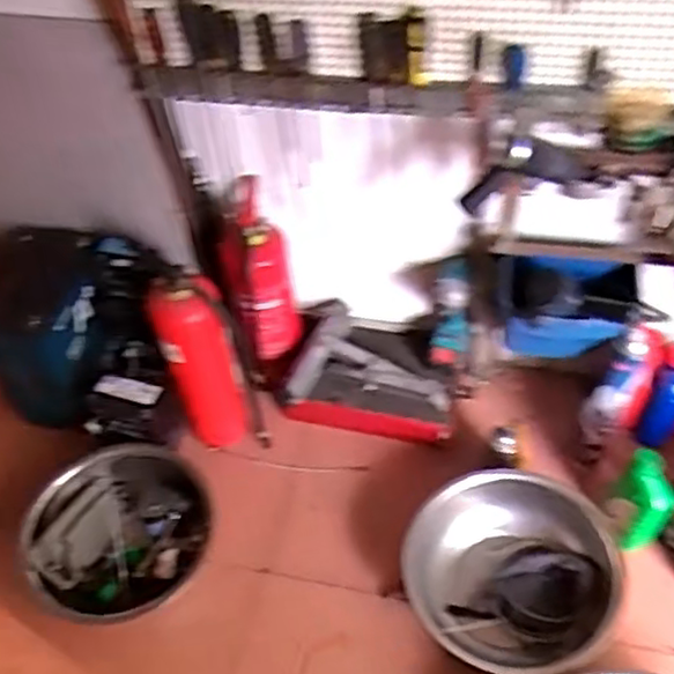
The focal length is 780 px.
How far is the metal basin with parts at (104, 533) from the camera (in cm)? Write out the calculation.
Endpoints: (18, 533), (211, 533)
True size ≈ 36.8 cm
Size in pixels = 211 − 18 = 193 px
Distance from the camera = focal length × true size / size in pixels = 780 × 36.8 / 193 = 148.7 cm
